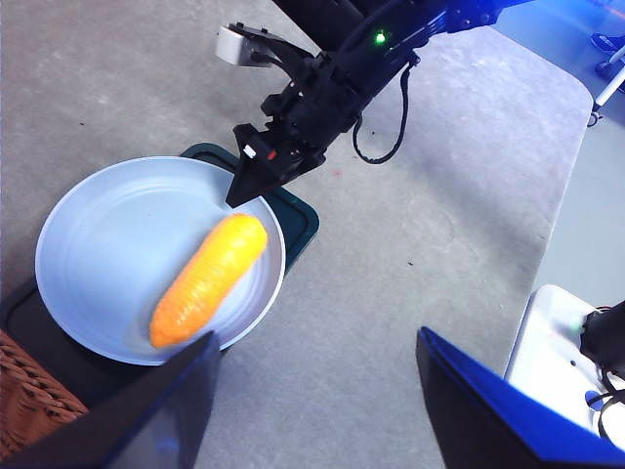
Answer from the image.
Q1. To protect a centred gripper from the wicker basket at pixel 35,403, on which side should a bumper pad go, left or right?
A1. left

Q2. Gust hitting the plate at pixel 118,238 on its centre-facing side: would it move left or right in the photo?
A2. left

